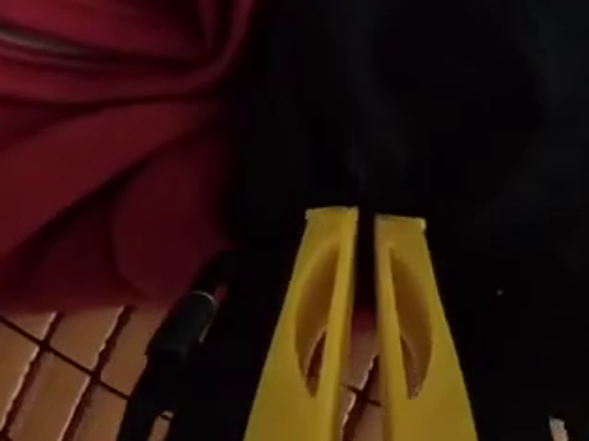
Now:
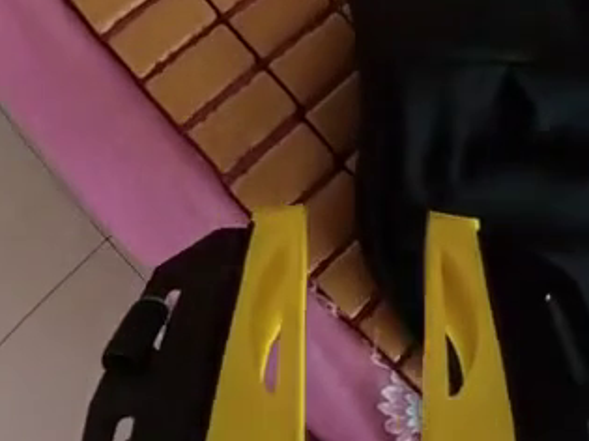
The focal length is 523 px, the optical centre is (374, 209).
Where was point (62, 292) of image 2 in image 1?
out of view
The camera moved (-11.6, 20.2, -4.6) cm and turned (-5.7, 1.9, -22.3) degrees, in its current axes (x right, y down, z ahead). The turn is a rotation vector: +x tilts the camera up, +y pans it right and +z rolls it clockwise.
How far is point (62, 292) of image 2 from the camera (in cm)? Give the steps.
Same point in image 1: out of view, so can't triangulate
Depth by eye ≈ 62.8 cm
